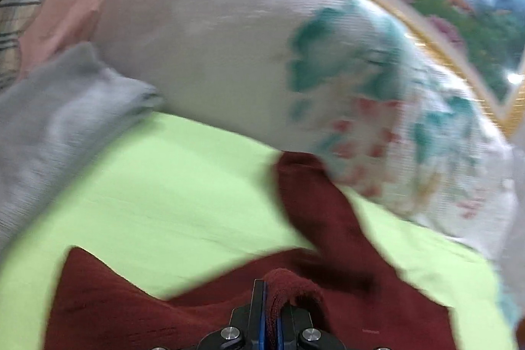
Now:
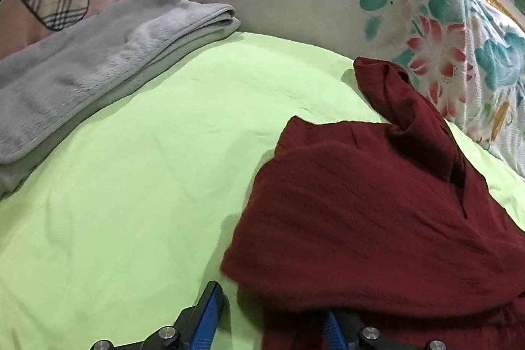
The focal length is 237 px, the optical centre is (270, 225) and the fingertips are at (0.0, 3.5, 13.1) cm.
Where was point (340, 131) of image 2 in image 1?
[241, 267]
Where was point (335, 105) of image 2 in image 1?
[242, 230]
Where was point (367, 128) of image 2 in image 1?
[270, 261]
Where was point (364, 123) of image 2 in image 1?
[268, 254]
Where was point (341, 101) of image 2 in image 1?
[248, 224]
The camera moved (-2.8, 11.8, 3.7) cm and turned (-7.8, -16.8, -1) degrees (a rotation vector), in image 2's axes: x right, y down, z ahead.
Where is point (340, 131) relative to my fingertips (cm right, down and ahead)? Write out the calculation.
In image 1: (241, 267)
Lens distortion: too large to triangulate
Depth by eye ≈ 22.5 cm
Right of the camera ≈ 7.2 cm
Down from the camera ≈ -9.8 cm
From the fingertips = (right, down, depth) - fingertips = (7.2, -9.8, 22.5) - (0.0, 3.5, 13.1) = (7.2, -13.3, 9.4) cm
Between the fingers? no
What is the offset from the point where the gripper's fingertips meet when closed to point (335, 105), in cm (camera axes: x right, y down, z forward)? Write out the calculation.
In image 1: (242, 230)
Lens distortion: too large to triangulate
Depth by eye ≈ 26.5 cm
Right of the camera ≈ 8.3 cm
Down from the camera ≈ -15.4 cm
From the fingertips = (right, down, depth) - fingertips = (8.3, -15.4, 26.5) - (0.0, 3.5, 13.1) = (8.3, -18.9, 13.4) cm
Between the fingers? no
